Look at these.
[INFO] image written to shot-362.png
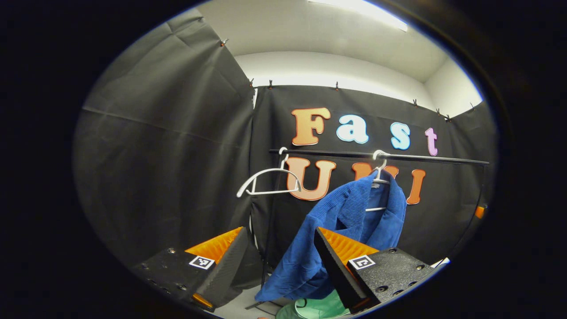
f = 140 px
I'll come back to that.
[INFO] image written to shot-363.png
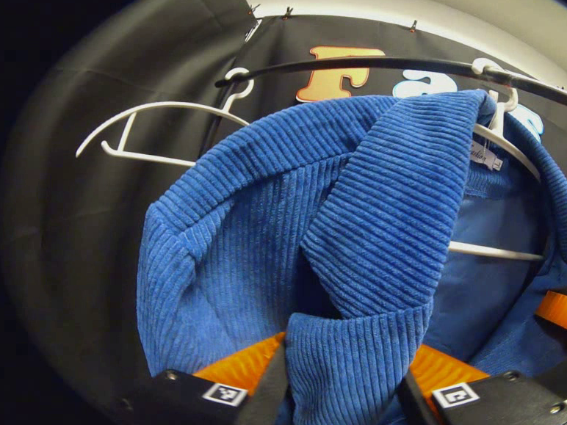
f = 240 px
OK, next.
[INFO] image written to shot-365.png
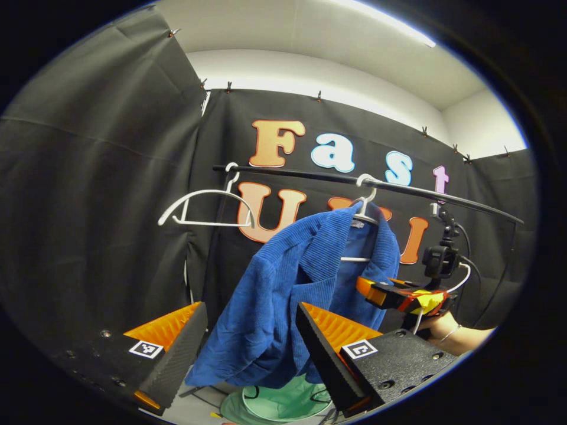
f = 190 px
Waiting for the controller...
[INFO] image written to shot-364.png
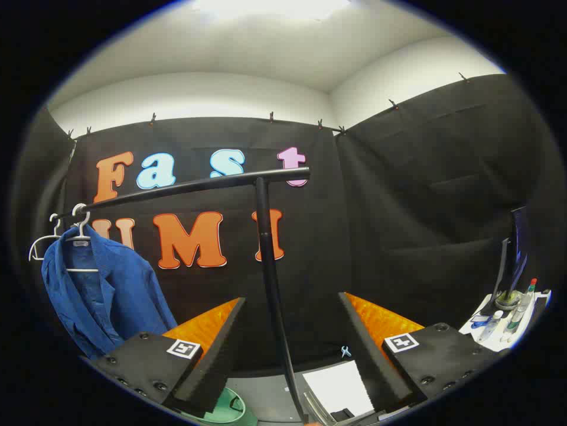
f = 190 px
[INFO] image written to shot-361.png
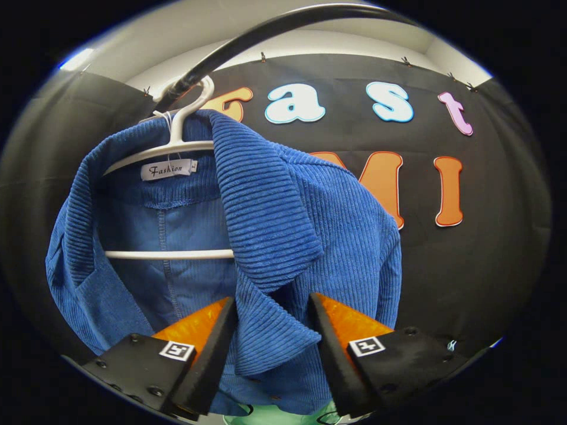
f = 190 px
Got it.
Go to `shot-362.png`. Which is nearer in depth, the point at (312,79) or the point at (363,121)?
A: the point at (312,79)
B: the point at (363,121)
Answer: B
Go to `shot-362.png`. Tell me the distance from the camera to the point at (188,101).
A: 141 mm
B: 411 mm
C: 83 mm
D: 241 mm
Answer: B
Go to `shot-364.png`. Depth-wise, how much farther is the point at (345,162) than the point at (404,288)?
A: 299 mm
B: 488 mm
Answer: B
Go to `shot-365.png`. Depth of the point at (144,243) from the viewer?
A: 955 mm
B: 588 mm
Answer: B
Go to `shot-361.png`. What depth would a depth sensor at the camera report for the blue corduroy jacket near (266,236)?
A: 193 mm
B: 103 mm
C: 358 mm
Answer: B
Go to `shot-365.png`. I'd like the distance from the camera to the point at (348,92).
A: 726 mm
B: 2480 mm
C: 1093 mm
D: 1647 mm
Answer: C
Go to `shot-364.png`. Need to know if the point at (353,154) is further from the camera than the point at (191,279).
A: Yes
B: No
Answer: A
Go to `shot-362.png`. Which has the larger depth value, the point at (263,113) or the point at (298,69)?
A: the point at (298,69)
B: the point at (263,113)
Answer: A
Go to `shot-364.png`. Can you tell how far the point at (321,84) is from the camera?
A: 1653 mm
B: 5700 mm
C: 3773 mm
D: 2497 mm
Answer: A
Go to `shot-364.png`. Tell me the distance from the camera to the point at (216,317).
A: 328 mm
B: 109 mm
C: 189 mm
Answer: B
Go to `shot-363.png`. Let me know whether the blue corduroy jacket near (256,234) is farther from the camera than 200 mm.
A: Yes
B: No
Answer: B
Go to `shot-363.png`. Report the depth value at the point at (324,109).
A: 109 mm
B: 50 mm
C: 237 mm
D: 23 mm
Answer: A
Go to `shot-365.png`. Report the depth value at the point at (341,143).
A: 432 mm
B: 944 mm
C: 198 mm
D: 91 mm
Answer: B
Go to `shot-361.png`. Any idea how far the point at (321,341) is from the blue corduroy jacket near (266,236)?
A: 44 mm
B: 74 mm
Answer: B
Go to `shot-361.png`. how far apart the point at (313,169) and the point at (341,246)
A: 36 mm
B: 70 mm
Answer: B
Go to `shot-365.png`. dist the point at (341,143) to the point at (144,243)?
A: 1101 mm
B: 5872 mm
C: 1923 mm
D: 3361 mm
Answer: A
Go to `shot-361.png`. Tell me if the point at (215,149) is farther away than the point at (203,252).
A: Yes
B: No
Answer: B
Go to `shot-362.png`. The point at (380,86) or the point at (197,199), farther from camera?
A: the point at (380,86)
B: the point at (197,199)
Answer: A
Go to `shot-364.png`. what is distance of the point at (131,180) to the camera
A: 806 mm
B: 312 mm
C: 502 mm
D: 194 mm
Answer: A
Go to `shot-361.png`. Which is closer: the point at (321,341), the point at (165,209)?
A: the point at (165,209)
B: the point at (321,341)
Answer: B
